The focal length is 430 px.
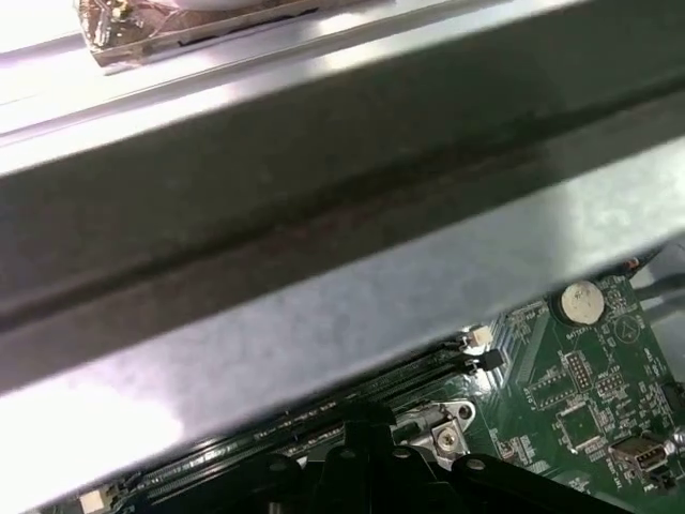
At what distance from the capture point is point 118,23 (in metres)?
0.201

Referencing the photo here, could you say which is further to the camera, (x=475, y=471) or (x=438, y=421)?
(x=438, y=421)

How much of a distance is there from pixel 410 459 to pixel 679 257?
0.646 ft

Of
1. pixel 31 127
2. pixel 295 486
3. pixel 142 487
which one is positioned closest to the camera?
pixel 295 486

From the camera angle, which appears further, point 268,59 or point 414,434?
point 268,59

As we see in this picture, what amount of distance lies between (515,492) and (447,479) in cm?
1.8

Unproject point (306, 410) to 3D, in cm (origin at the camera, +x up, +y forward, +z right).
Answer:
(-5.9, 16.9, -1.4)

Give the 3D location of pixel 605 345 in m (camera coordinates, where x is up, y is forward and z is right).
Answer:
(-0.037, 0.188, 0.119)

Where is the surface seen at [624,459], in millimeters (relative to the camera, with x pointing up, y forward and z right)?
(-84, 180, 122)

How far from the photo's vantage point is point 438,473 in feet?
0.364

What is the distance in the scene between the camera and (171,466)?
0.161 metres

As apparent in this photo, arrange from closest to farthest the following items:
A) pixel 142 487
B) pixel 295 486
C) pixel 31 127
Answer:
pixel 295 486 → pixel 142 487 → pixel 31 127

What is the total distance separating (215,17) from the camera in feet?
0.680

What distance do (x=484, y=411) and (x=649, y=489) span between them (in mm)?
81

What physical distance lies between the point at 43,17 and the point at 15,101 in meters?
0.044

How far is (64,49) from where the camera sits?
202 mm

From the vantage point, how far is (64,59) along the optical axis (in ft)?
0.663

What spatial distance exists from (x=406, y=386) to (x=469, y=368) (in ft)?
0.087

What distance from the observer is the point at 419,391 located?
0.175 metres

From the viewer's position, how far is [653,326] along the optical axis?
208 mm

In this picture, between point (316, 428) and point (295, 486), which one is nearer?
point (295, 486)

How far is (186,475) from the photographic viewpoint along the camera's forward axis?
0.161 m
